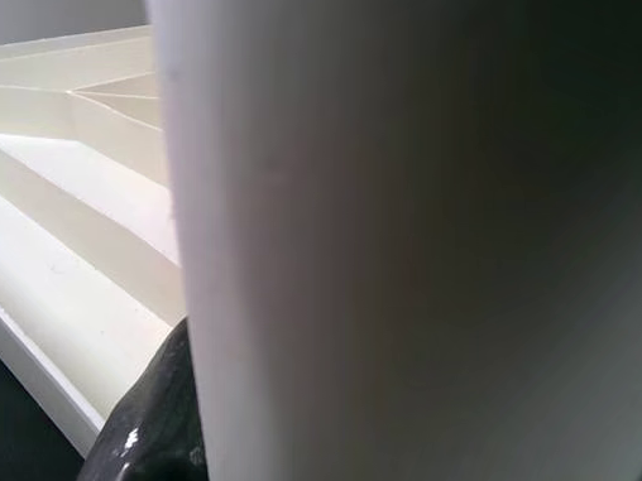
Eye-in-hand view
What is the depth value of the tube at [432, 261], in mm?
It's 51mm away.

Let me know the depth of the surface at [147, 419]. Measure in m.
It's about 0.060m away.

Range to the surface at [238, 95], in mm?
That's 49mm.

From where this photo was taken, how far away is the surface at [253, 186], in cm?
Around 5.2cm.

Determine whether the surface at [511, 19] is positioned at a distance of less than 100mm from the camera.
yes

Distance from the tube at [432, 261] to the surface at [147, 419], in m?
Best guess: 0.038m.

